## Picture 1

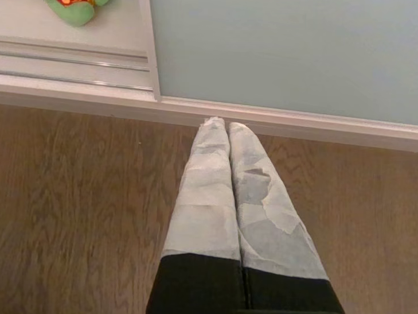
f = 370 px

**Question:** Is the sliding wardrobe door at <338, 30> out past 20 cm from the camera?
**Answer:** yes

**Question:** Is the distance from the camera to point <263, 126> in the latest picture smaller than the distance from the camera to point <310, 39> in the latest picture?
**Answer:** no

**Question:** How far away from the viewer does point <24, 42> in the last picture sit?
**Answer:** Somewhere near 66.5 cm.

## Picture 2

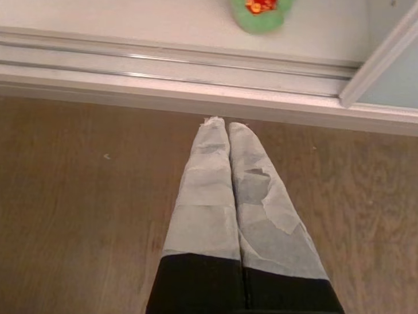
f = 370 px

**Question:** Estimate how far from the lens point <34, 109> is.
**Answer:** Around 70.1 cm.

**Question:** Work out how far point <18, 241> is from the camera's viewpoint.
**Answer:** Depth: 62.3 cm.

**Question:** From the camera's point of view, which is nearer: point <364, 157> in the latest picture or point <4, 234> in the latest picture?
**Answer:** Point <4, 234> in the latest picture, it seems.

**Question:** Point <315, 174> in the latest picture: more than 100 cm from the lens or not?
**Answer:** no

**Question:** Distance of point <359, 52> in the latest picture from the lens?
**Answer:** 71.4 cm or so.

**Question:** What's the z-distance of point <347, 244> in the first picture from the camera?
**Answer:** It's about 67.4 cm away.

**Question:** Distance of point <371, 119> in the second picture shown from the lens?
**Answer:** The depth is 71.1 cm.

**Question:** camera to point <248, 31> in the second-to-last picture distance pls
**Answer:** Close to 46.3 cm.

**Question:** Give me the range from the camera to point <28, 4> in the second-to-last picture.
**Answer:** Somewhere near 68.3 cm.

